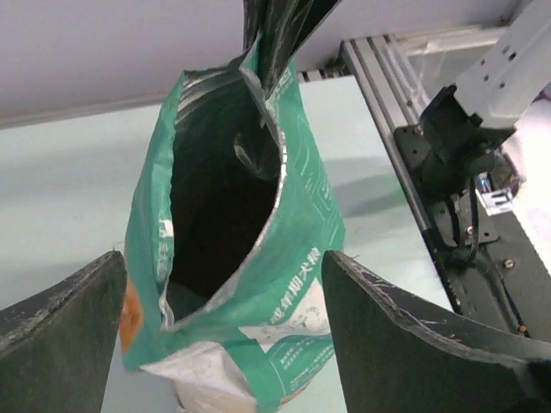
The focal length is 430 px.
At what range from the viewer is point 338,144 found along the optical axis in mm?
650

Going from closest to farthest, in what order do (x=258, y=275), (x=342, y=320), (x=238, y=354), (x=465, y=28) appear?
1. (x=342, y=320)
2. (x=258, y=275)
3. (x=238, y=354)
4. (x=465, y=28)

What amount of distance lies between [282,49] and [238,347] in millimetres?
169

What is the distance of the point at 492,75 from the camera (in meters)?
0.448

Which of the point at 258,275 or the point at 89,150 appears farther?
the point at 89,150

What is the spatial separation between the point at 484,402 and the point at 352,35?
0.780 m

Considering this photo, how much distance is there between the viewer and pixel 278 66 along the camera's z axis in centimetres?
21.6

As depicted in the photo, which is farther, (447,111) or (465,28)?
(465,28)

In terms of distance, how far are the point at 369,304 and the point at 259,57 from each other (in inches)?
5.73

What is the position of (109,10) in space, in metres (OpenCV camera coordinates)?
(-0.250, -0.296, 0.613)

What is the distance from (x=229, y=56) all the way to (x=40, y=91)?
13.12 inches

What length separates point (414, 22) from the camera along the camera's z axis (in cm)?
76.7

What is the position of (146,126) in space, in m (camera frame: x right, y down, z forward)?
(-0.206, -0.127, 0.662)

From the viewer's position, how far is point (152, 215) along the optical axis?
0.159 meters

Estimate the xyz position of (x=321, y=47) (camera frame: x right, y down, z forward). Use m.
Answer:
(0.078, -0.281, 0.766)

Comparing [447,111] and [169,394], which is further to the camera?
[447,111]

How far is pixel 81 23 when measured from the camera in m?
0.619

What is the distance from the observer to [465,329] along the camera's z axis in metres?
0.085

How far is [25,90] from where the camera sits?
683 mm

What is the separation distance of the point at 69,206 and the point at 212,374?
1.403ft

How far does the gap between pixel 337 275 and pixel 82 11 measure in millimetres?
646

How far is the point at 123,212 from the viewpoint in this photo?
1.897ft

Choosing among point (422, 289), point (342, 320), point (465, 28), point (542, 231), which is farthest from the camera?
point (465, 28)
